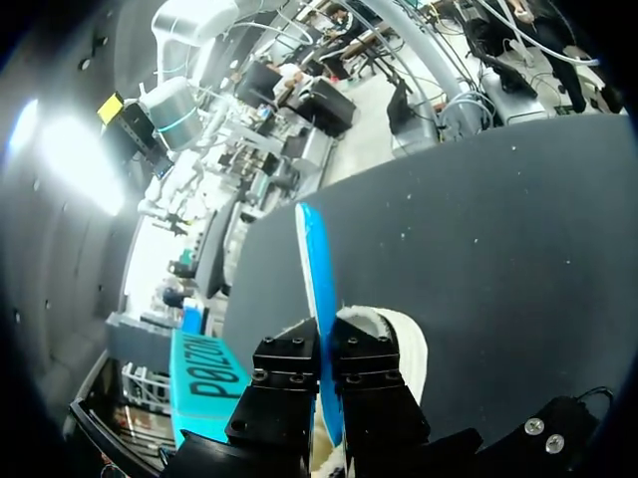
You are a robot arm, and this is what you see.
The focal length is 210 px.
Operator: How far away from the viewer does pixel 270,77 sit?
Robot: 1.483 m
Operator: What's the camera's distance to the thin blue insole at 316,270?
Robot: 0.108 m
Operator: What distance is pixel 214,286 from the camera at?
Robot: 1.072 m
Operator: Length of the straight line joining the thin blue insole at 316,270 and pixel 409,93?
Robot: 1.417 m
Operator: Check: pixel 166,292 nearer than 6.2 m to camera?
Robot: yes
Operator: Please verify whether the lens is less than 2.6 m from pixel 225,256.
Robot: yes
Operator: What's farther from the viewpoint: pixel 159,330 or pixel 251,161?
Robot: pixel 251,161
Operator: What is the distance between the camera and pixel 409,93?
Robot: 0.994 m
